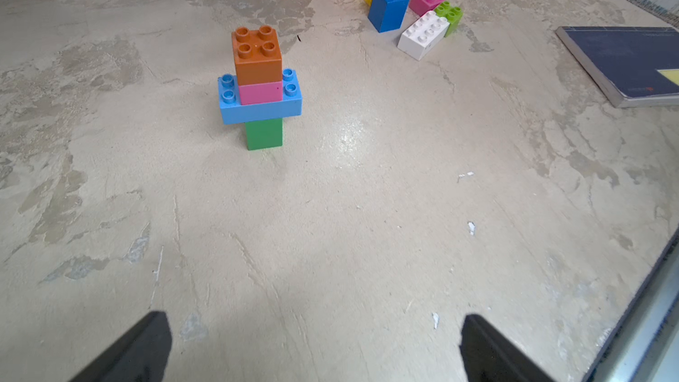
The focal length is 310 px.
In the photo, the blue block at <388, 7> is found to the right of the gripper.
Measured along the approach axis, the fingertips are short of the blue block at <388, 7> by 33 cm.
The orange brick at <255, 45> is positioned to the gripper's left.
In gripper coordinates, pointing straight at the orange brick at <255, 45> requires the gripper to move up.
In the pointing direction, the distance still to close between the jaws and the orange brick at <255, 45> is 15 cm.
